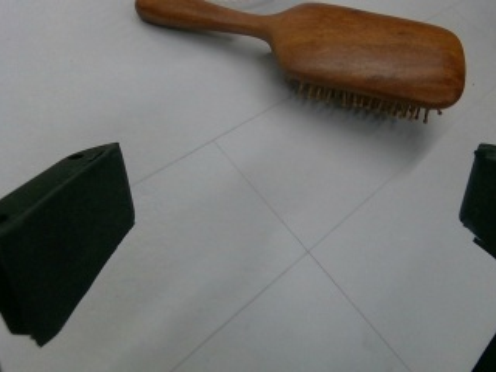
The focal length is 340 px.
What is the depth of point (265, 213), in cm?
20.4
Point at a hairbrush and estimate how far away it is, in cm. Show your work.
Position in the image: (374, 62)
Edges: (141, 16), (464, 81)
Size in the image = sqrt((464 - 141)^2 + (81 - 16)^2) = 329 px
Real size ≈ 22.9 cm
Distance from the camera = focal length * real size / size in the image = 340 * 22.9 / 329 = 23.7 cm
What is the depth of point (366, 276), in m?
0.199
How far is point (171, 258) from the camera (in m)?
0.180
